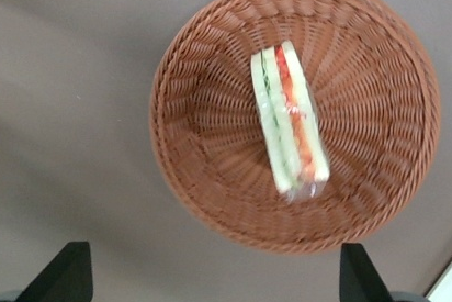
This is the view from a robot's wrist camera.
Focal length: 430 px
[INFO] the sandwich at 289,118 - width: 51 millimeters
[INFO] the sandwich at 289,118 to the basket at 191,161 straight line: 140 millimeters
